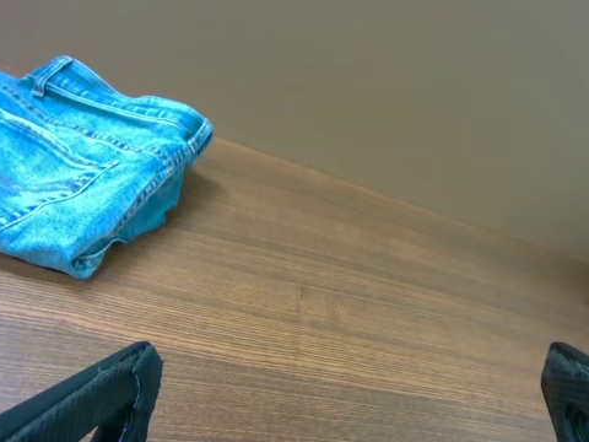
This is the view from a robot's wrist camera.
Compared with the jaws, the waistband at 65,75 is off to the left.
The axial distance from the jaws to the waistband at 65,75 is 33.4 centimetres.
Taken left-right from the claw, the denim at 79,151 is located 23.7 centimetres to the left.
